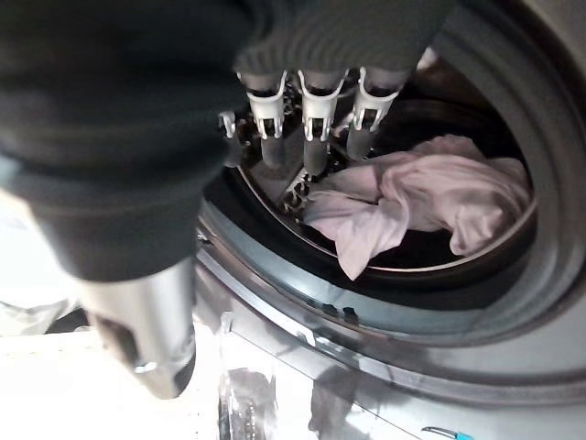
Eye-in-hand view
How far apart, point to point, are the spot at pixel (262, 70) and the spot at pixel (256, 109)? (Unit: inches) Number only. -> 3.1
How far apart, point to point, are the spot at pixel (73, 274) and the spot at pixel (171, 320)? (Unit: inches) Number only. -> 1.0
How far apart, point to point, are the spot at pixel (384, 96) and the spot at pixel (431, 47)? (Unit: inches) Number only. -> 0.9
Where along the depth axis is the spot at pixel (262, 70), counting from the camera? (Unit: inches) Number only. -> 2.7
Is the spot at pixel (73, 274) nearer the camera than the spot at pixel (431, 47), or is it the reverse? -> spot at pixel (73, 274)
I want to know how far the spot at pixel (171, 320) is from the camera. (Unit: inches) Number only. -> 2.9
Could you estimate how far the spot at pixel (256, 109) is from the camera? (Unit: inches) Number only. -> 5.7
